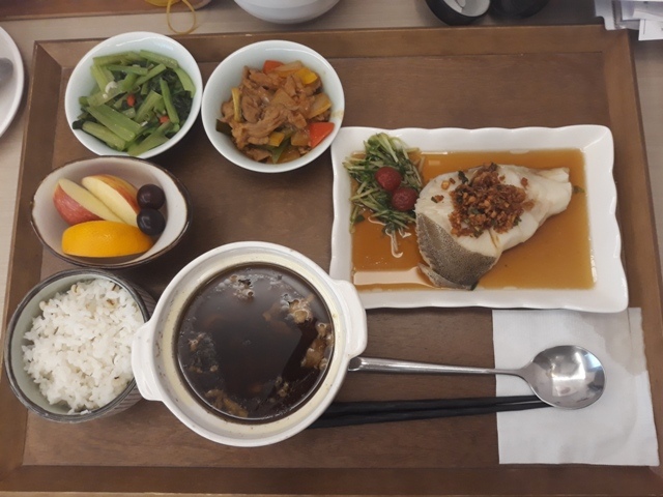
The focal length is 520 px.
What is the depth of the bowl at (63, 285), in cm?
40.2
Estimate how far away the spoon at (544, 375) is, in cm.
40.8
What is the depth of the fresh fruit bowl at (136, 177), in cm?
42.8
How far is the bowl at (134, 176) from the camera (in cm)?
42.8
